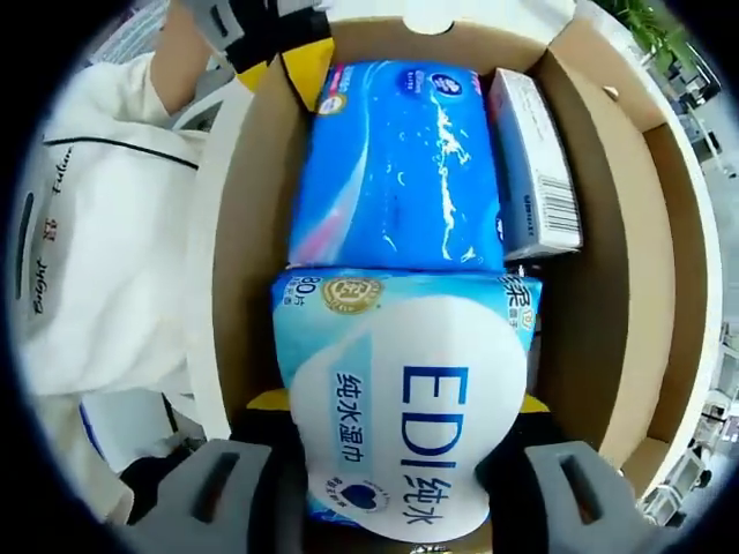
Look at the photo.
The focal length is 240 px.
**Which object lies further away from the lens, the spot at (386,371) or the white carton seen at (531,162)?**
white carton seen at (531,162)

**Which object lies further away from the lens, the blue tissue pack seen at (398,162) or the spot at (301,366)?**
blue tissue pack seen at (398,162)

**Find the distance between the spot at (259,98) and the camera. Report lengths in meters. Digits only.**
0.073

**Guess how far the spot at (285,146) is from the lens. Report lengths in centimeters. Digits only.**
10.3

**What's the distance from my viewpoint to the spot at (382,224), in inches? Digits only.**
3.8

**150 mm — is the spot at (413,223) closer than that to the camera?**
yes

